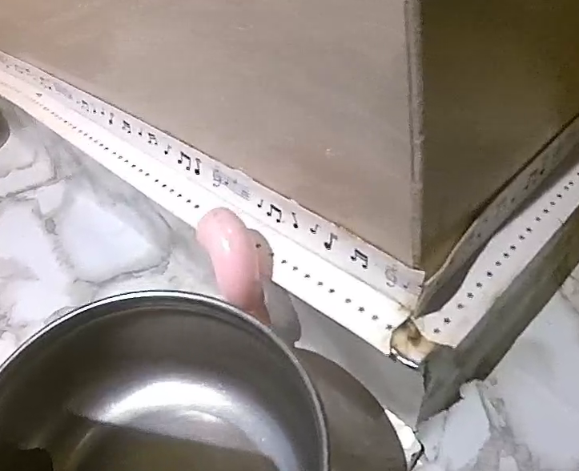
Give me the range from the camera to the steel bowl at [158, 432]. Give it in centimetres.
I'd estimate 19.1 centimetres.
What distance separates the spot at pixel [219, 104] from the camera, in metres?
0.210 metres.
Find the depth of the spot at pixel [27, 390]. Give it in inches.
7.1 inches from the camera.
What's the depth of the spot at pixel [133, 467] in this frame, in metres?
Close to 0.186 metres.
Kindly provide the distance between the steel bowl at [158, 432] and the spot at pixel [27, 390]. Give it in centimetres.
Approximately 4.7 centimetres.
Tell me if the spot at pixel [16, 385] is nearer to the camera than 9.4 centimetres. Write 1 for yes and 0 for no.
0
